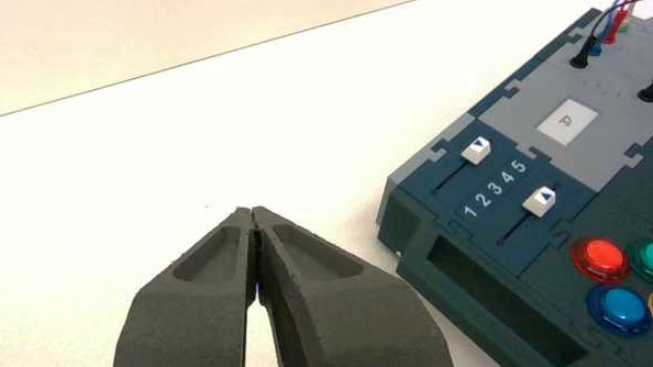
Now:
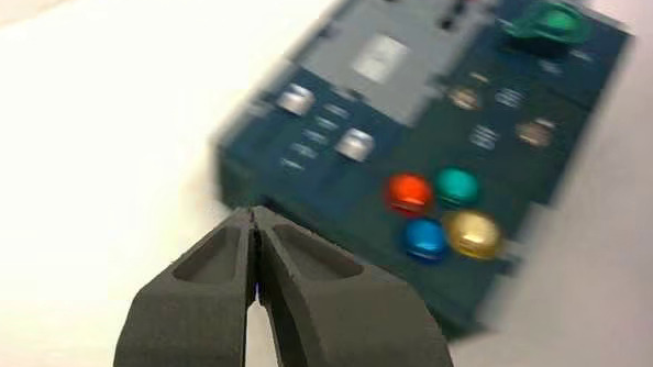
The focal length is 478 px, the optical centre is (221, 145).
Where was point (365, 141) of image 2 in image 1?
[553, 200]
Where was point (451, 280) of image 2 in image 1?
out of view
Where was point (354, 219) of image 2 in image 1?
[537, 275]
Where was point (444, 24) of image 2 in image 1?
[645, 95]
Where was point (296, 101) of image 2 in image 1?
[474, 151]
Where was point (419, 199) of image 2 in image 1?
[614, 267]
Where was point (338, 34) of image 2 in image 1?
[517, 93]
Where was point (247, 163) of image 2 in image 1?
[423, 204]
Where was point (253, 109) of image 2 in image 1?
[428, 152]
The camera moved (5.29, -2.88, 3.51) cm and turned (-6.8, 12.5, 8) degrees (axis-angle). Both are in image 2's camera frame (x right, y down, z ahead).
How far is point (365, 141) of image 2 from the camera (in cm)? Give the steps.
Match in image 1: (553, 200)
Lens distortion: small
Corrected for the turn = (553, 200) rotated by (6.8, -12.5, -8) degrees = (417, 105)
Disparity in x = 417 - 365 = 52 px
Pixels from centre = 417 - 221 = 196 px
Depth = (focal length * move right - pixels from centre * move ahead) / disparity = (478 * 5.29 - 196 * 3.51) / 52 = (2528.62 - 687.96) / 52 = 1840.66 / 52 = 35.4 cm
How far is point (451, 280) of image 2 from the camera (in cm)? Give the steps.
Match in image 1: out of view, so can't triangulate
Depth by eye: about 30.4 cm
